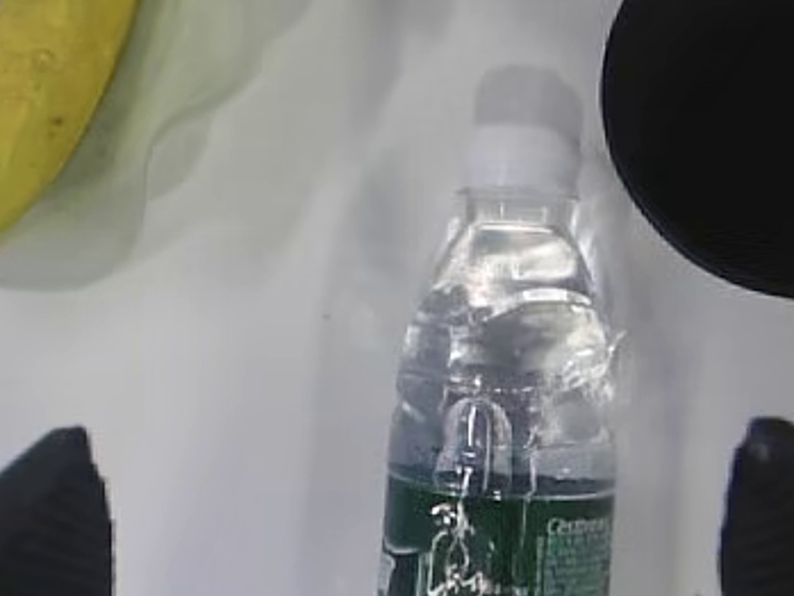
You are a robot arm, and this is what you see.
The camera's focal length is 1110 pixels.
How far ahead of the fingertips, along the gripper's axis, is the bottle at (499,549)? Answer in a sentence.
The bottle at (499,549) lies ahead of the gripper tips, along the gripper axis, by 11.3 centimetres.
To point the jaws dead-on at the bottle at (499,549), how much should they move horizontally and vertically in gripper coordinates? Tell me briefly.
You'd move 2.4 centimetres right and 11.1 centimetres down.
